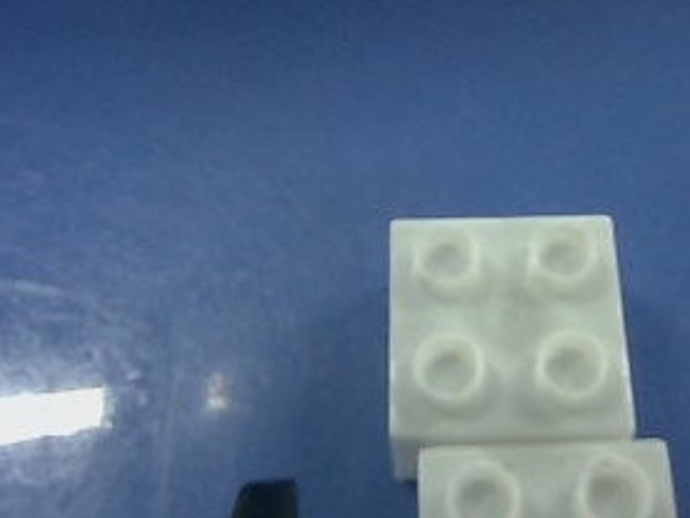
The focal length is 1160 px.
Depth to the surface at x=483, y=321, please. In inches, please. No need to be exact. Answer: 6
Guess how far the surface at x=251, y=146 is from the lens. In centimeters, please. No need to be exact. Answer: 20
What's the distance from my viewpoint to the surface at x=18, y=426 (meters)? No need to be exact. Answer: 0.18
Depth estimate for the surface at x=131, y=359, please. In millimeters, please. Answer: 184
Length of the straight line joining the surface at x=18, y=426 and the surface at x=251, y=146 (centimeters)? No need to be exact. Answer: 6
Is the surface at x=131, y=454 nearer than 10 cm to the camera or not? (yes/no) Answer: No.
